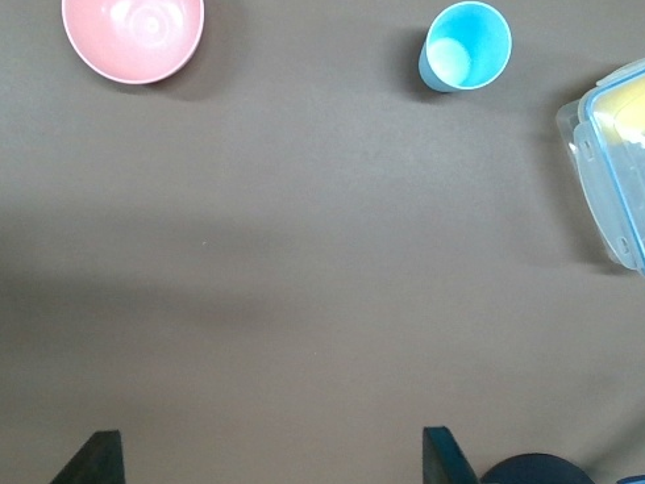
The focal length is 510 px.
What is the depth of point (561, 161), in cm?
55.1
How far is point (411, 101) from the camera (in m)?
0.54
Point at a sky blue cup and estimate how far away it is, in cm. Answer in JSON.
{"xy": [465, 55], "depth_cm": 53.3}
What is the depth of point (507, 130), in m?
0.55
